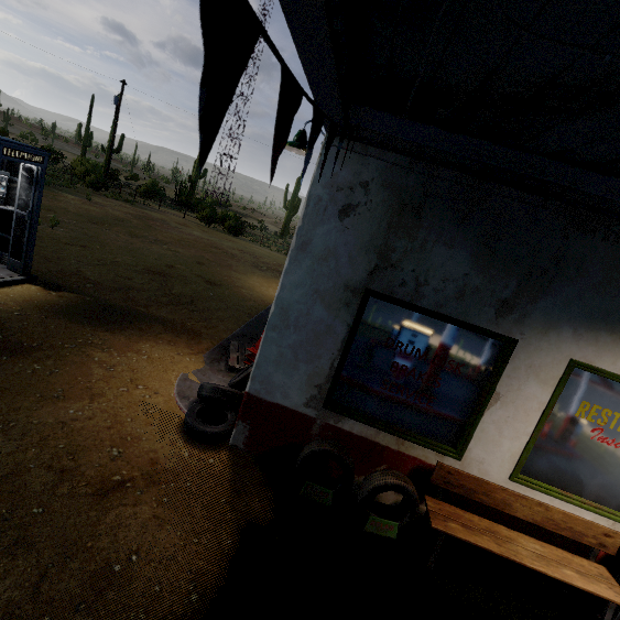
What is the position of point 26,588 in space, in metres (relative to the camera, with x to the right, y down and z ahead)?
(-2.03, 2.00, 2.57)

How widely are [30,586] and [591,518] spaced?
217 inches

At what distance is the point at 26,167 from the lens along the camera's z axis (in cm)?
661

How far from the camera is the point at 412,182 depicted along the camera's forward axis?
3.75 metres

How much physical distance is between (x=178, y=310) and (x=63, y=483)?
219 inches

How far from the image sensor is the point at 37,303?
6.61m

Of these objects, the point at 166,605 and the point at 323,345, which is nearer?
the point at 166,605

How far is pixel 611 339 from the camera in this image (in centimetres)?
380

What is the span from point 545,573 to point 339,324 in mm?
3250

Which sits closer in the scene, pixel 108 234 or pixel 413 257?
pixel 413 257

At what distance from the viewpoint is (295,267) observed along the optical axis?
13.5ft

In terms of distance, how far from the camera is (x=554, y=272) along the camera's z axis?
374cm

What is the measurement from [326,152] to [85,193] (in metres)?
27.6

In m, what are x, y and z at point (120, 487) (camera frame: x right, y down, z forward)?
(-1.89, 1.75, 3.54)

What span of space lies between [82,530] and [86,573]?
375 millimetres

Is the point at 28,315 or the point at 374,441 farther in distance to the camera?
the point at 28,315

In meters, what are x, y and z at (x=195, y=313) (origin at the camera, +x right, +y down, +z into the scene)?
(-2.87, 0.07, 8.76)

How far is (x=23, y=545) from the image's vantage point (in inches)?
111

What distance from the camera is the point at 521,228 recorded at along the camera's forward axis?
369cm

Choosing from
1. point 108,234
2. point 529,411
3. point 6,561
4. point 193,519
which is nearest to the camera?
point 6,561

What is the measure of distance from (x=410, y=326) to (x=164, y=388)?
3.76 meters

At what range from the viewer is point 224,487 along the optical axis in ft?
13.3

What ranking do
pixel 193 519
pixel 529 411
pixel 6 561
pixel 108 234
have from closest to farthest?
pixel 6 561 < pixel 193 519 < pixel 529 411 < pixel 108 234
